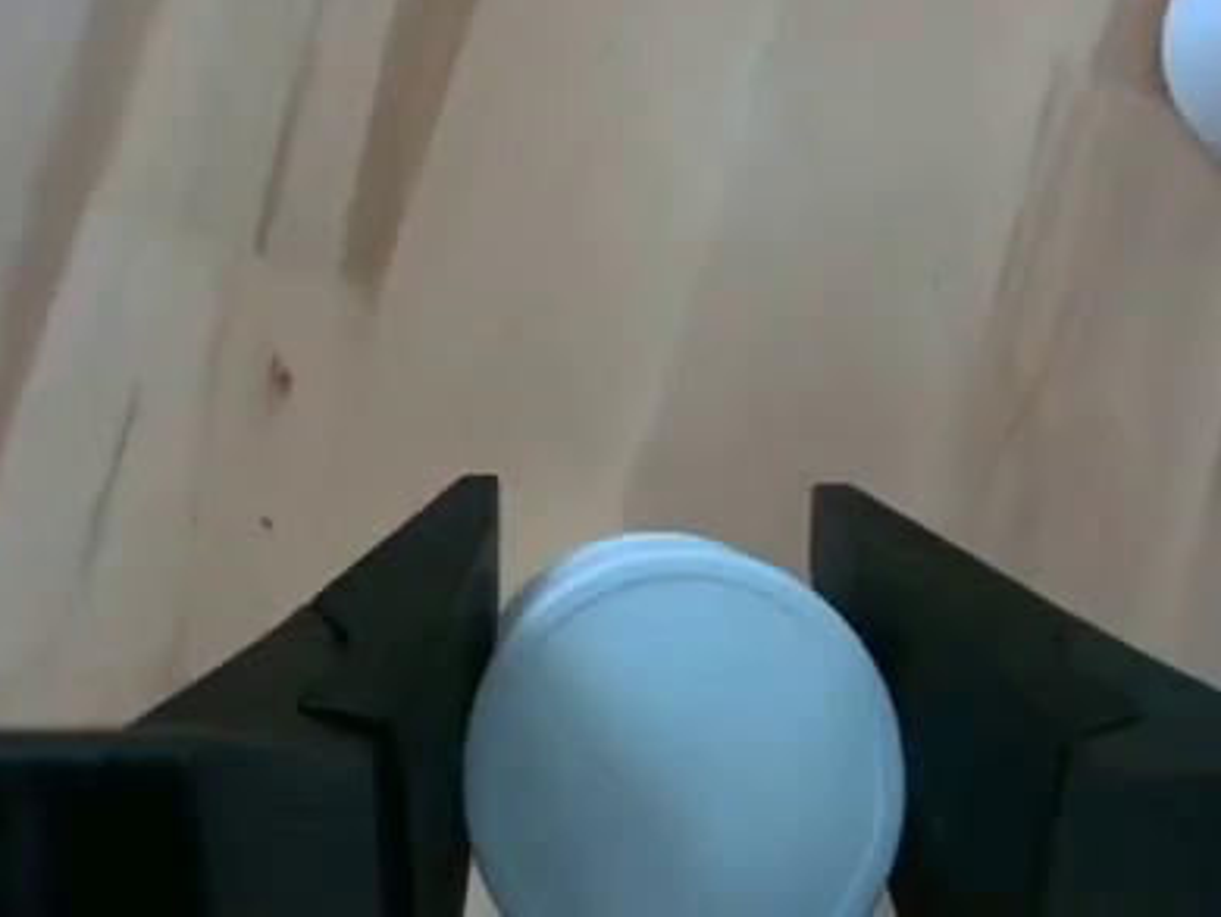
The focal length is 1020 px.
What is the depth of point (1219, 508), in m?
0.160
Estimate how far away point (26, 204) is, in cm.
14.2
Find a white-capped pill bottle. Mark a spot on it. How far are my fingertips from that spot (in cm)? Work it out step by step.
Where the fingertips would meet: at (673, 540), depth ≈ 11.0 cm
White-capped pill bottle: at (684, 733), depth ≈ 7.9 cm
Forward = object depth - fingertip depth = 7.9 - 11.0 = -3.1 cm
Right of the fingertips ≈ -0.2 cm
Down from the fingertips ≈ 1.0 cm
Distance = sqrt(forward^2 + right^2 + down^2) = sqrt((-3.1)^2 + (-0.2)^2 + 1.0^2) = 3.3 cm
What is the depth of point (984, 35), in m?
0.158
